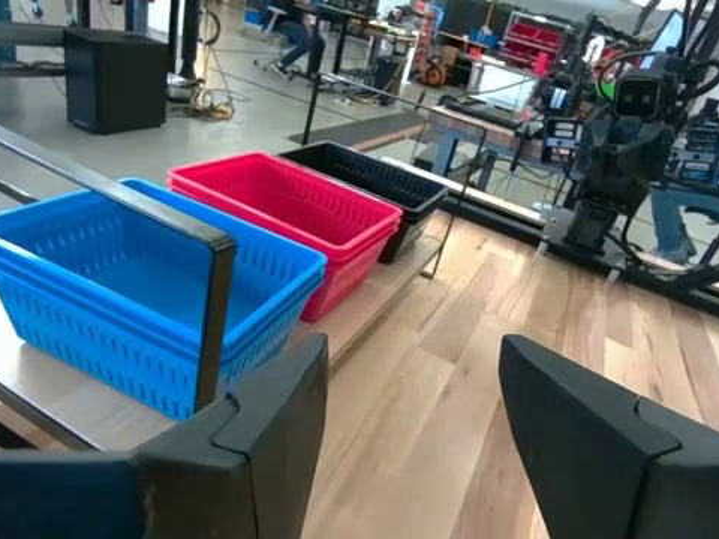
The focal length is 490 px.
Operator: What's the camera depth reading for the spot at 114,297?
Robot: Somewhere near 0.22 m.
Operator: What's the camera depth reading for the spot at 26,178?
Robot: Somewhere near 2.68 m.
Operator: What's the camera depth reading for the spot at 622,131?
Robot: Somewhere near 0.59 m.
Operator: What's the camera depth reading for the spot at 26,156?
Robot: Somewhere near 0.20 m.
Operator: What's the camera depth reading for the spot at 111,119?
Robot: Somewhere near 3.47 m.
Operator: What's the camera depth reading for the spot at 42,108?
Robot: Somewhere near 3.63 m.
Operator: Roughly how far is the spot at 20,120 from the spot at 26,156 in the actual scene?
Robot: Just about 3.94 m.
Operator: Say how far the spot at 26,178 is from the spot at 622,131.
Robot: It's about 2.99 m.
